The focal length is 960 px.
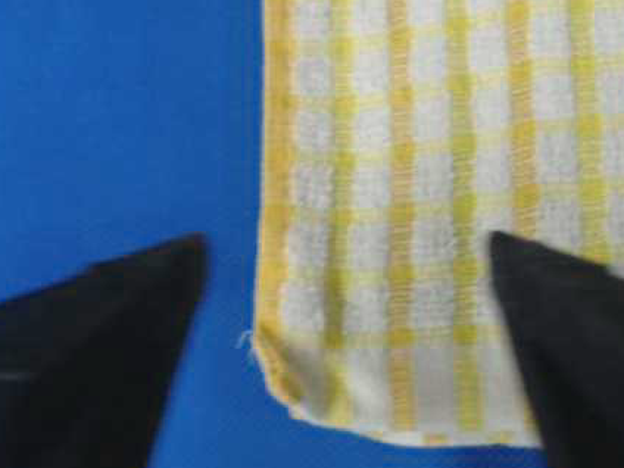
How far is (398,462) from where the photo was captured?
7.83 inches

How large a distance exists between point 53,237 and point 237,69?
0.06 meters

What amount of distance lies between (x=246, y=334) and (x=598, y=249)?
0.08 metres

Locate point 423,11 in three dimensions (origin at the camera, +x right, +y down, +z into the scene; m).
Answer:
(0.024, -0.048, 0.204)

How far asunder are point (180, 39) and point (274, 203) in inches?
2.12

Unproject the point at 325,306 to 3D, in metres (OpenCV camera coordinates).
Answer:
(0.003, 0.015, 0.198)

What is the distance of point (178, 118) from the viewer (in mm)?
226

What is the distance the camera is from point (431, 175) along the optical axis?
0.20m

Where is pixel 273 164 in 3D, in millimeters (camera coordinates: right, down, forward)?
(-8, -15, 206)

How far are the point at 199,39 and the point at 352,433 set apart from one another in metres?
0.10

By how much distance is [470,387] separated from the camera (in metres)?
0.19

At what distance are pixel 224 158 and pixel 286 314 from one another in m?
0.04

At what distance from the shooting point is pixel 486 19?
0.654ft

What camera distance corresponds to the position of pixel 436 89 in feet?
0.66

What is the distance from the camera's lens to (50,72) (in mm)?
237

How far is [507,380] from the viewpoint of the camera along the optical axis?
187 millimetres

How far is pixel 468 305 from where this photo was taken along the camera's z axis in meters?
0.19

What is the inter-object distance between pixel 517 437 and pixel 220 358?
2.63 inches
